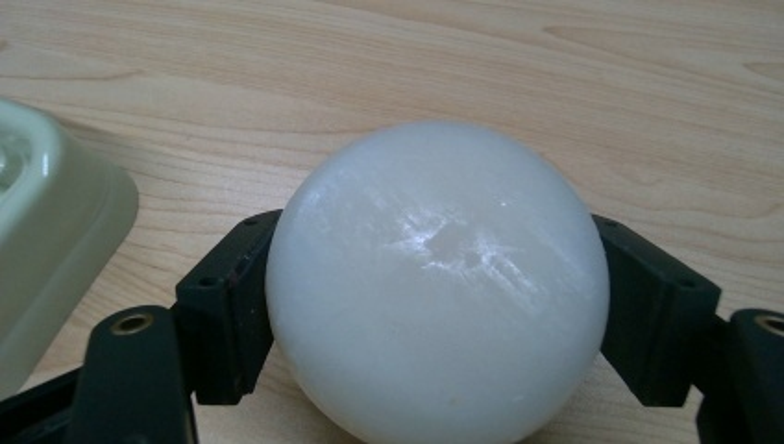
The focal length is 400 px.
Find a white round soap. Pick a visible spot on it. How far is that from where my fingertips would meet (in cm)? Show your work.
Where the fingertips would meet: pixel (423, 245), depth ≈ 11.2 cm
White round soap: pixel (439, 287), depth ≈ 6.6 cm
Forward = object depth - fingertip depth = 6.6 - 11.2 = -4.6 cm
Right of the fingertips ≈ -0.1 cm
Down from the fingertips ≈ 0.4 cm
Total distance = √(forward² + right² + down²) = √((-4.6)² + (-0.1)² + 0.4²) = 4.6 cm
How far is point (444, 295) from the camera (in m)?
0.07
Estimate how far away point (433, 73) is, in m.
0.16
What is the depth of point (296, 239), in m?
0.07
